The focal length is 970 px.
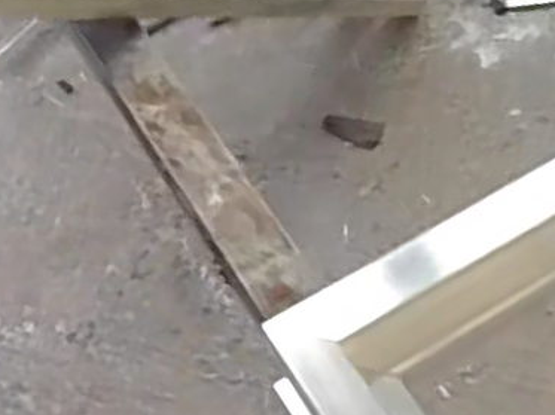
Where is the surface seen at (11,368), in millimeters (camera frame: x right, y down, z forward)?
(-441, 267, 1646)

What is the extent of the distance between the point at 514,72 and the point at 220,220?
3.043 feet

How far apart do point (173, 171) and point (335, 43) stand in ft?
2.779

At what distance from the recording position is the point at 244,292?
3.904 ft

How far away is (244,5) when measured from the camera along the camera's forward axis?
178.1 cm

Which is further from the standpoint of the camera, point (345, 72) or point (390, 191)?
point (345, 72)

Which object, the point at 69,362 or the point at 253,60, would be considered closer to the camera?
the point at 69,362

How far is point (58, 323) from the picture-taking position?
1.688 metres

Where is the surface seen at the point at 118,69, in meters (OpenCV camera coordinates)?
(-0.214, -0.187, 1.333)

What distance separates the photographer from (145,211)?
70.22 inches

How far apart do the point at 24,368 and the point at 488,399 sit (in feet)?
2.510

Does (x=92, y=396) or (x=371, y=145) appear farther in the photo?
(x=371, y=145)

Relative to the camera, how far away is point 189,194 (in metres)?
1.232

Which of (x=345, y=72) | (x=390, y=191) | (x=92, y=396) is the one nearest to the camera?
(x=92, y=396)

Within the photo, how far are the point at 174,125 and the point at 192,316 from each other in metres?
0.481

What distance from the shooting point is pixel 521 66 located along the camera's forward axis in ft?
6.282

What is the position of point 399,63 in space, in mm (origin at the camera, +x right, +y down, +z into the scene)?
(248, -293, 1961)

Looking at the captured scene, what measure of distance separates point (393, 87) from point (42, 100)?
69.2 centimetres

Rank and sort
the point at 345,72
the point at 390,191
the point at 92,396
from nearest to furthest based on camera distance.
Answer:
the point at 92,396 < the point at 390,191 < the point at 345,72

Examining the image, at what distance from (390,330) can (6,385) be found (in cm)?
91.6

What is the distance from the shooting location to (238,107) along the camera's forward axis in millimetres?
1882

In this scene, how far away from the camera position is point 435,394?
152.1 cm

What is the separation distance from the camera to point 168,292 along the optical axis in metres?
1.685
